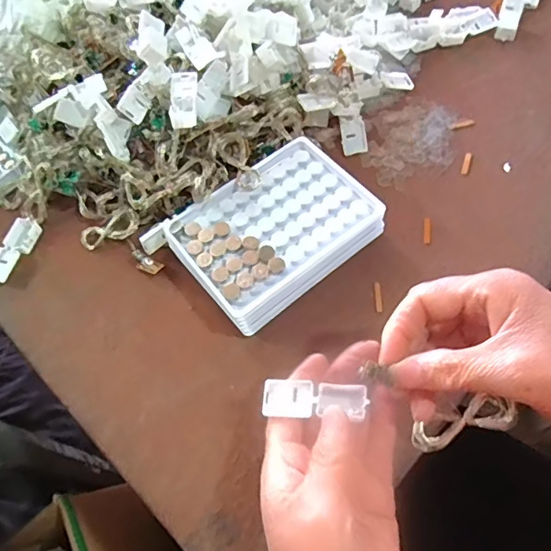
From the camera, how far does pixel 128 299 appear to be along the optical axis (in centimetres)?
37.4

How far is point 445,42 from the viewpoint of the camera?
0.46m

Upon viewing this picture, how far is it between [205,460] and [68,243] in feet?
0.69

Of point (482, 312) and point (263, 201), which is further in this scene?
point (263, 201)

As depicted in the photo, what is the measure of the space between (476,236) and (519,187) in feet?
0.19

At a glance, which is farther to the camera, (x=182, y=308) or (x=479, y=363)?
(x=182, y=308)

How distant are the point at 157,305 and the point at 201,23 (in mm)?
241

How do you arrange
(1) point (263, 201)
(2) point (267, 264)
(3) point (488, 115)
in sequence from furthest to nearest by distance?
(3) point (488, 115) → (1) point (263, 201) → (2) point (267, 264)

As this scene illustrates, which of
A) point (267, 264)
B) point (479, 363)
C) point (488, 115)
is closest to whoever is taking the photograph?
point (479, 363)

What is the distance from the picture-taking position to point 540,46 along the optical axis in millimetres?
456

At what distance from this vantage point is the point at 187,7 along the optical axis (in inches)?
16.43

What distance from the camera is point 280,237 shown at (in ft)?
1.14

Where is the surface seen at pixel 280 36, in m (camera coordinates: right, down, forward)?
(0.004, -0.199, 0.417)

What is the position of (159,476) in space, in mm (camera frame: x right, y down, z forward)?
(-71, 123, 306)

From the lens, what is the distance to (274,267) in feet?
1.08

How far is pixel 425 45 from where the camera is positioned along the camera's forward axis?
46.3cm

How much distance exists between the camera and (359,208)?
0.35 m

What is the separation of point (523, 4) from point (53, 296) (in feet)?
1.63

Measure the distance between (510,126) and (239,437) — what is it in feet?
1.08

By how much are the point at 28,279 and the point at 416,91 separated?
1.186 ft

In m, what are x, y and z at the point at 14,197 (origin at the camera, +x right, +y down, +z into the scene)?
(-0.223, -0.067, 0.429)

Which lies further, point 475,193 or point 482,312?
point 475,193

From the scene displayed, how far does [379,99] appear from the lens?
17.47 inches
